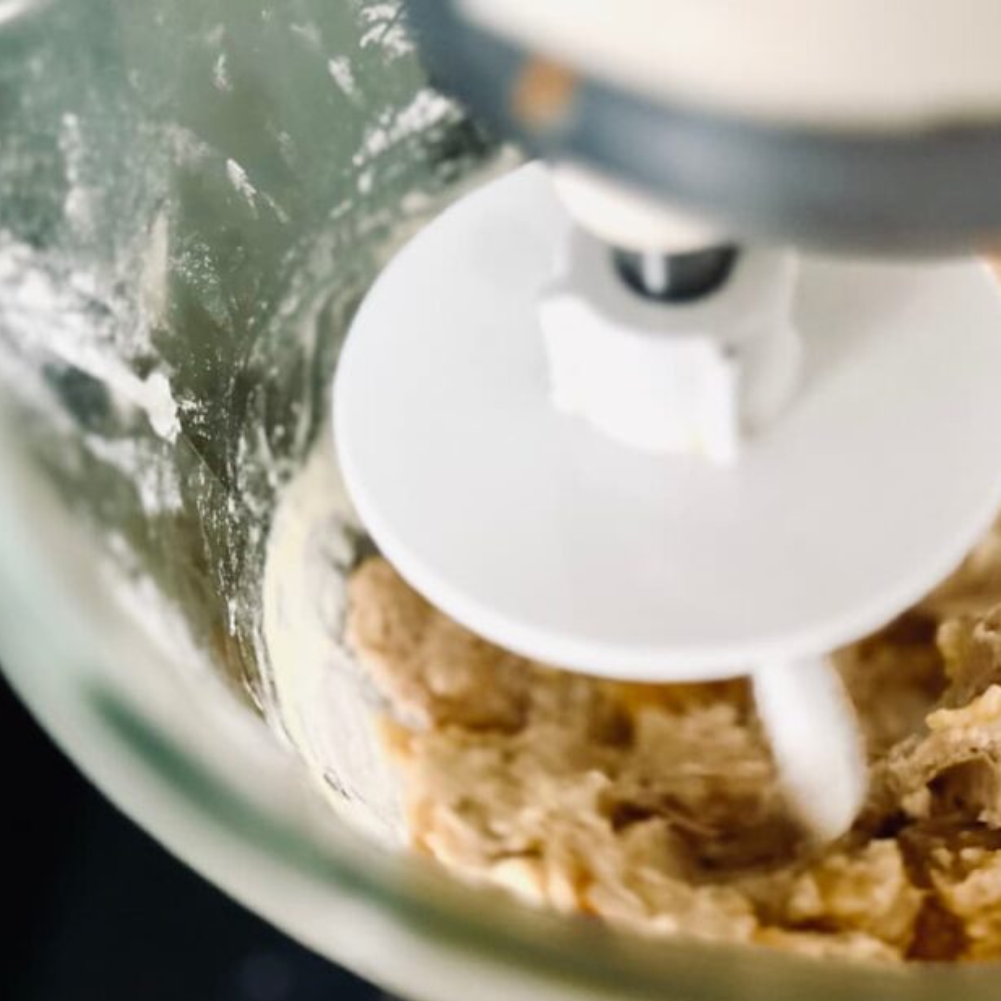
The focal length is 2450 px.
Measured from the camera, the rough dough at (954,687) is 41 cm away.
